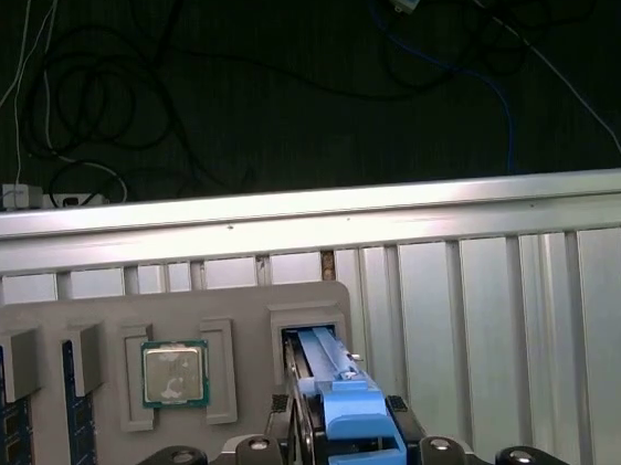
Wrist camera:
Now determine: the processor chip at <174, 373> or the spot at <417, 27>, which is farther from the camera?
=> spot at <417, 27>
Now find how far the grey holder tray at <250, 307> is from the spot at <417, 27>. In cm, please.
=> 110.7
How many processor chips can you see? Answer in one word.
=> One
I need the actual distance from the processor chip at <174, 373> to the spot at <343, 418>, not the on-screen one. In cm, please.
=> 15.5
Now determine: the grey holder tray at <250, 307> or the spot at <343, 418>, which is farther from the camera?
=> grey holder tray
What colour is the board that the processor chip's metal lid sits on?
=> The board around the metal lid is green.
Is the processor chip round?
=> No, it's square.
